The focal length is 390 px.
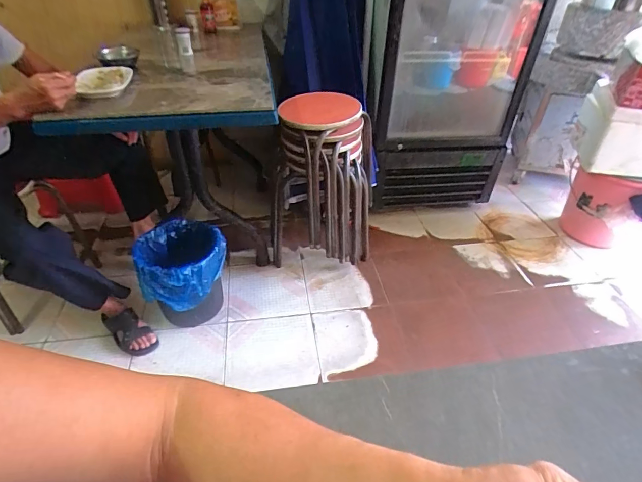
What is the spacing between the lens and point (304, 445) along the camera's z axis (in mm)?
283

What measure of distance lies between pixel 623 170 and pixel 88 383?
1.69m

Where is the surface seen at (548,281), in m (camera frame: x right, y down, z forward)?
(0.889, 0.159, 1.510)

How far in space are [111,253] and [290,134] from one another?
93.7cm

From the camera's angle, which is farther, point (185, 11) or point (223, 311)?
point (185, 11)

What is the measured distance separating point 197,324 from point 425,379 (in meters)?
1.08

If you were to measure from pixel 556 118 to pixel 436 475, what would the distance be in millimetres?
1961

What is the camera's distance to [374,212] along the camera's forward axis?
1829 millimetres

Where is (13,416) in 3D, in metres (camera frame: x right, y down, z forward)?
(-0.170, 0.097, 0.213)

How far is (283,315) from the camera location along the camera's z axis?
139.1 cm

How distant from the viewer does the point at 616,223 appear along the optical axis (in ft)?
5.05

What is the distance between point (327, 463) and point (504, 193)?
1.93 metres

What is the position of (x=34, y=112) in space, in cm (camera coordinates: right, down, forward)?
(-67.1, -30.0, 90.3)

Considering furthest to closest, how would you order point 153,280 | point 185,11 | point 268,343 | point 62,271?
point 185,11 > point 268,343 > point 153,280 > point 62,271

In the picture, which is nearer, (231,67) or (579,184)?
(231,67)

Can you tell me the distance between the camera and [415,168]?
1702 millimetres

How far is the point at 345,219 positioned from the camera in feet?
4.62

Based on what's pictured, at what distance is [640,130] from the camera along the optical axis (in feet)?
4.23

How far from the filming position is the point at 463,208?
1837mm

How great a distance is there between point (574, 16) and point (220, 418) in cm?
206.0

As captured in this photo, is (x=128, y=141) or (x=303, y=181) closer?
(x=128, y=141)

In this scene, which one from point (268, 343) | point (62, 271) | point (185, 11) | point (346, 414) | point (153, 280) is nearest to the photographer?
point (346, 414)

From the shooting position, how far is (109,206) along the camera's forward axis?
5.315 ft
